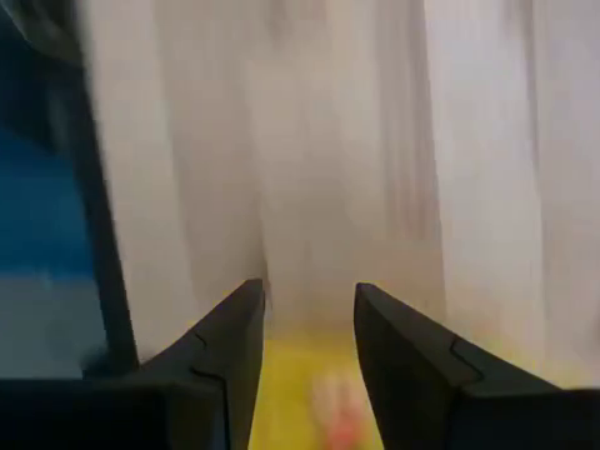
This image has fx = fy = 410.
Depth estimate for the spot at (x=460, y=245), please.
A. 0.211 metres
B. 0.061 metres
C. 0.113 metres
A. 0.211 metres
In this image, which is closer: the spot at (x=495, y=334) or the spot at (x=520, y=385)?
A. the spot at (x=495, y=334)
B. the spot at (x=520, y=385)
B. the spot at (x=520, y=385)
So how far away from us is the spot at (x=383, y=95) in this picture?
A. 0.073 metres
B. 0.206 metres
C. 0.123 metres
B. 0.206 metres
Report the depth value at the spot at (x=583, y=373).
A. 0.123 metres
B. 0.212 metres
B. 0.212 metres
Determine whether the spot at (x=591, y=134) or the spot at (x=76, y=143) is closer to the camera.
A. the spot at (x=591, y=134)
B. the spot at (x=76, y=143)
A. the spot at (x=591, y=134)
